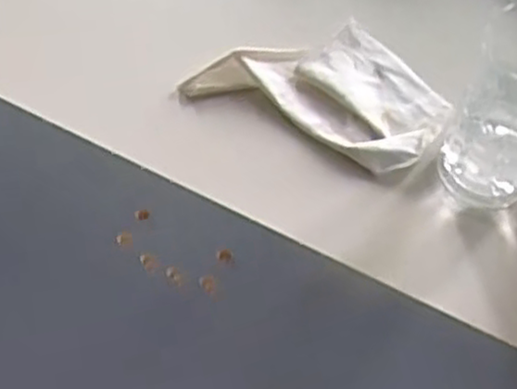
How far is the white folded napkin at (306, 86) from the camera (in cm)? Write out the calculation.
Opposite edges: (229, 52), (439, 137)
Real span ≈ 18.3 cm
Span in pixels = √((439 - 229)² + (137 - 52)²) = 227 px
Focal length ≈ 730 px
Distance = focal length × real span / span in pixels = 730 × 18.3 / 227 = 58.9 cm
